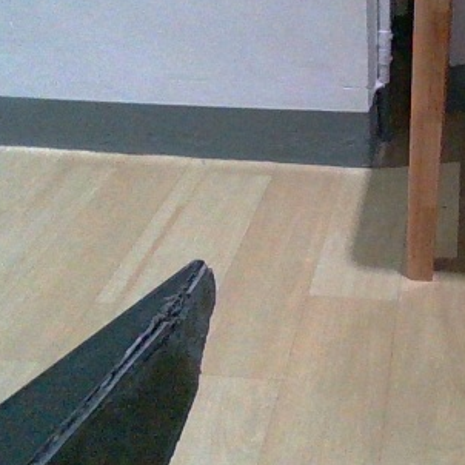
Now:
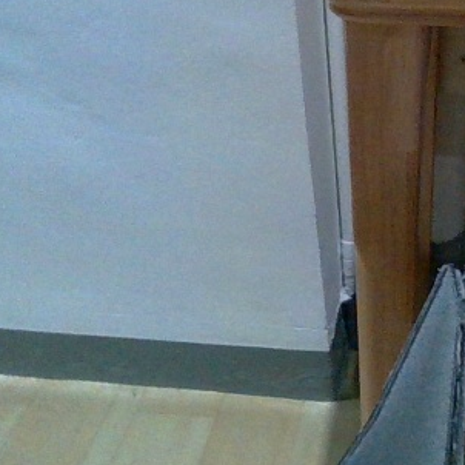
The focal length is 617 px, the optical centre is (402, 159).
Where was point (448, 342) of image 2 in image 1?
on the gripper
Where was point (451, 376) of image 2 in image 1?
on the gripper
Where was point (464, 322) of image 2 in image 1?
on the gripper
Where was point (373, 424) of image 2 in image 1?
on the gripper
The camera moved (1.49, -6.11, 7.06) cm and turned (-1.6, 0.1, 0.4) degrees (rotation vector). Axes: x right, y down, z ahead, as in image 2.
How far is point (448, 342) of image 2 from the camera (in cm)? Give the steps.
In image 1: it moves with the camera, so can't triangulate
Depth ~ 7.9 cm
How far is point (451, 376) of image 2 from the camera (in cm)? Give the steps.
In image 1: it moves with the camera, so can't triangulate
Depth ~ 7.3 cm
